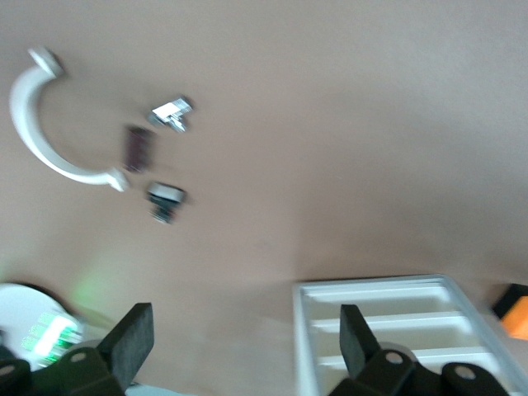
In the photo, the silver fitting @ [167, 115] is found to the left of the gripper.
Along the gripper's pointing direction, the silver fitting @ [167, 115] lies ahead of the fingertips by 277 mm.
